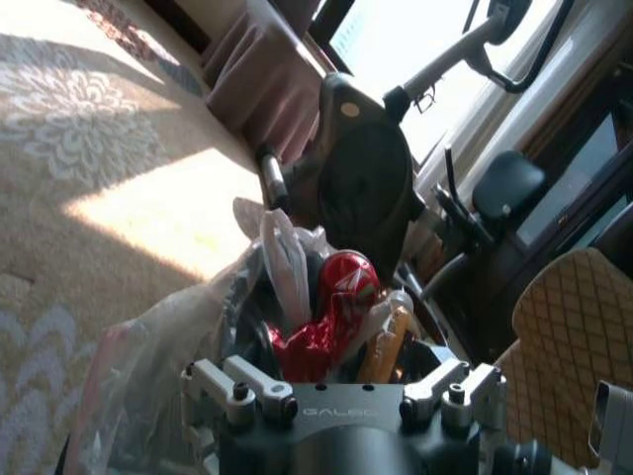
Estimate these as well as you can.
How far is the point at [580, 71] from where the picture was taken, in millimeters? About 2558 mm.
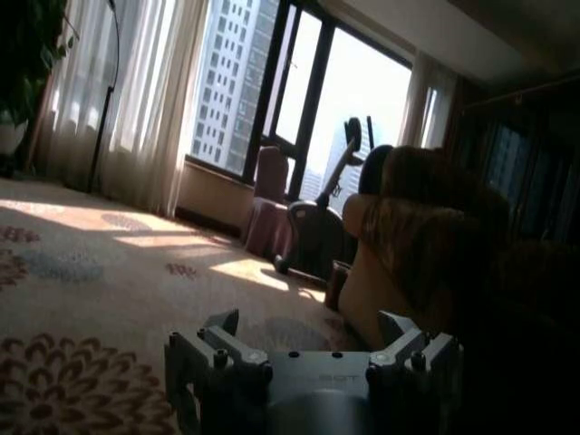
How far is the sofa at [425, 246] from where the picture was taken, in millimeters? About 1119 mm.
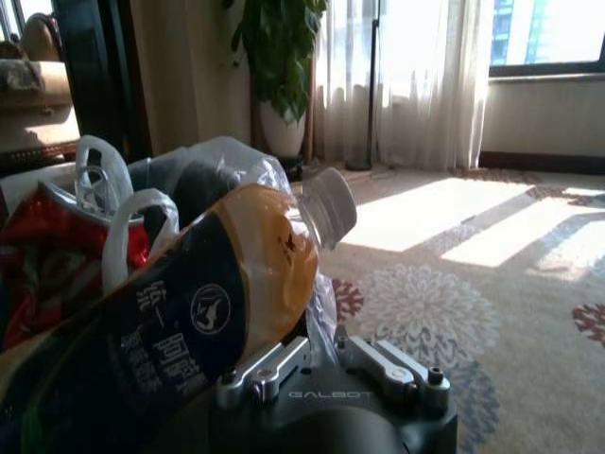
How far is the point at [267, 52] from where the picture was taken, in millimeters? About 1821 mm.
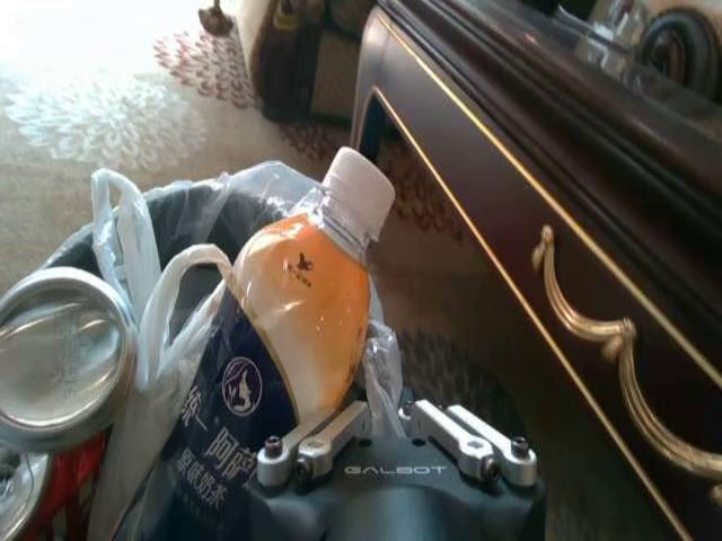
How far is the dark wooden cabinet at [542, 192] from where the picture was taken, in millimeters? About 458 mm.
